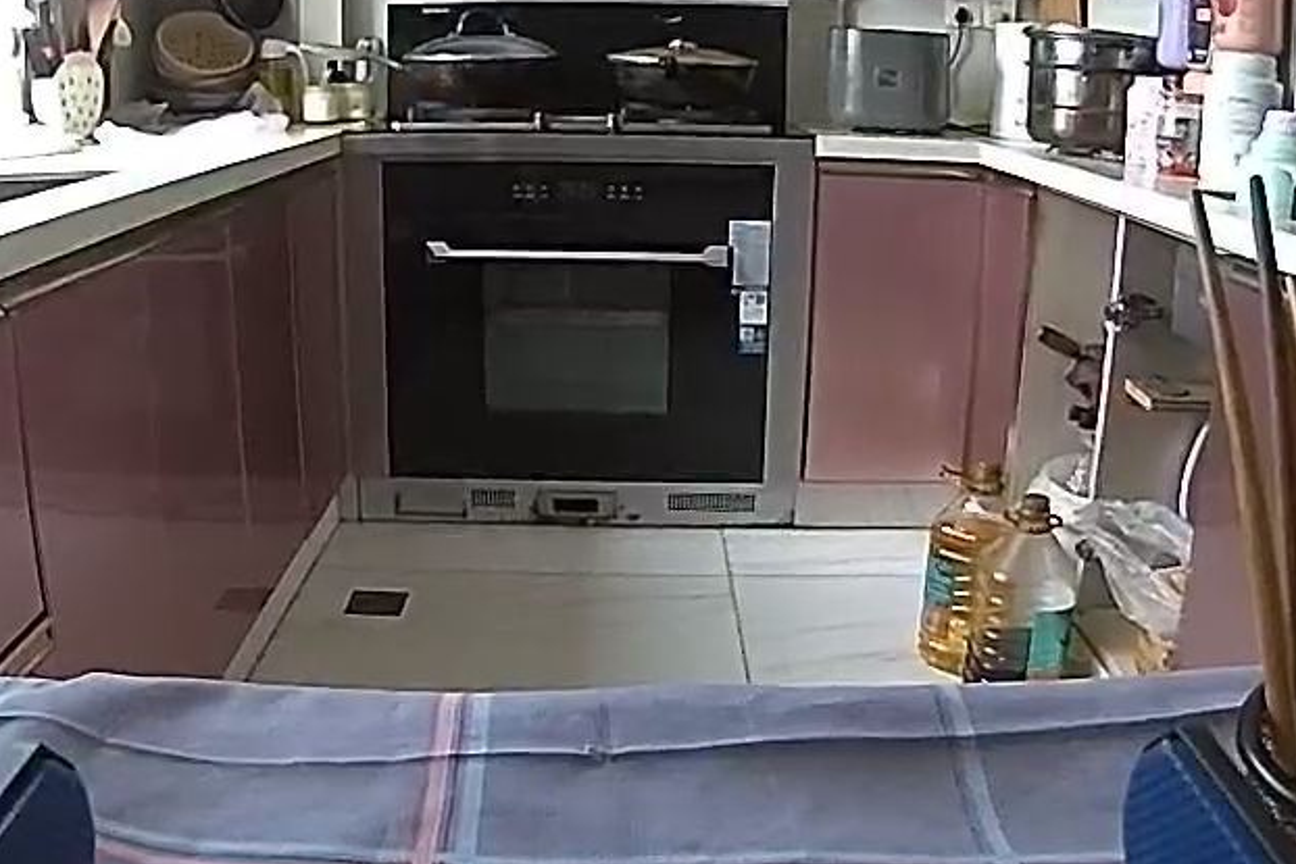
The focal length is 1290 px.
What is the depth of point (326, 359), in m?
2.458
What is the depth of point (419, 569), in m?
2.339
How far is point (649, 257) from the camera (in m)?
2.422
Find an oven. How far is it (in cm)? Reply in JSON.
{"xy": [578, 340], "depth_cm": 247.7}
